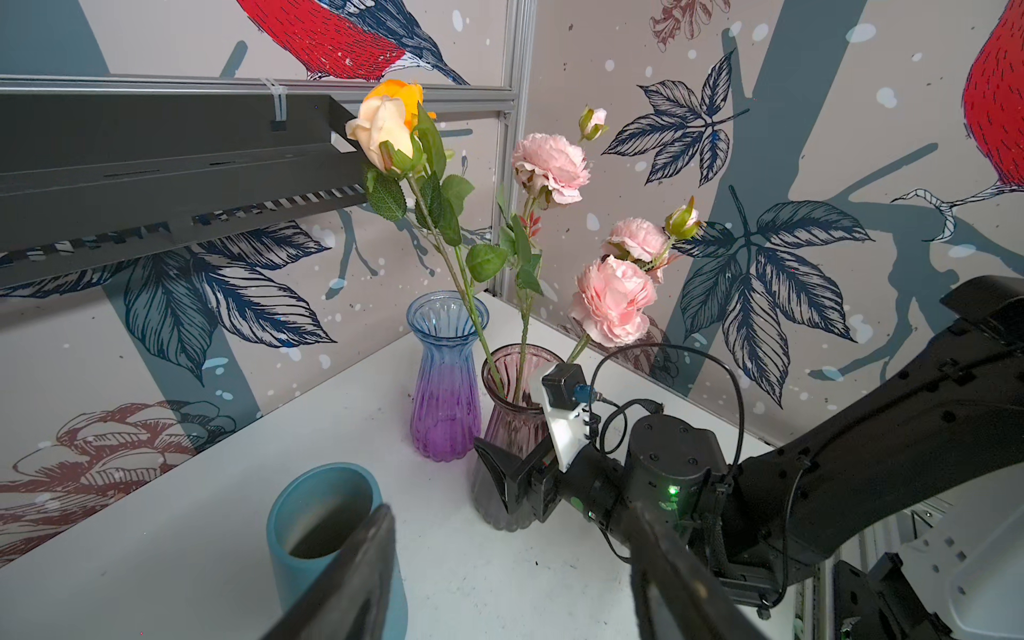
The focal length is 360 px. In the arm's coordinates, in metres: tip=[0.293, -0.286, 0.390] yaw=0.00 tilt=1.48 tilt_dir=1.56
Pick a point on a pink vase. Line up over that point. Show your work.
Pink vase: pixel (509, 433)
Spot straight below the gripper: below the picture
Error right in the picture ≈ 0.026 m
Error up in the picture ≈ 0.239 m
Picture right, in the arm's axes = (cos(yaw), sin(yaw)) = (cos(0.00), sin(0.00)) = (1.000, 0.000)
Picture up, in the arm's axes = (-sin(yaw), cos(yaw)) = (0.000, 1.000)
Move = error right * picture right + error up * picture up = 0.026 * (1.000, 0.000) + 0.239 * (0.000, 1.000) = (0.026, 0.239) m
Target = tip + move = (0.293, -0.286) + (0.026, 0.239) = (0.319, -0.047) m
Distance to move = sqrt(0.026^2 + 0.239^2) = 0.240 m
Lined up already (within 0.02 m)? 0.240 >= 0.02, so no
